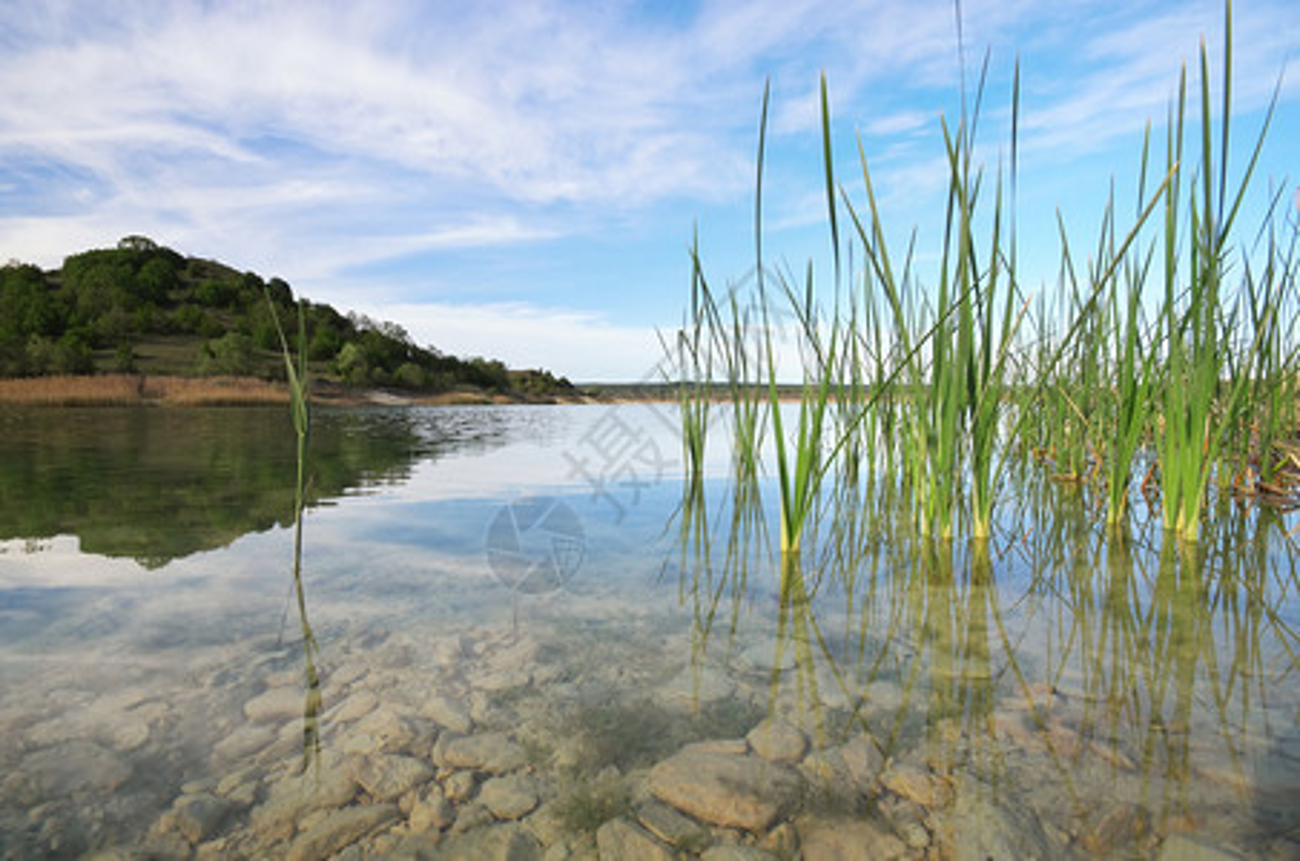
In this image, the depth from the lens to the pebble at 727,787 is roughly 996 mm.
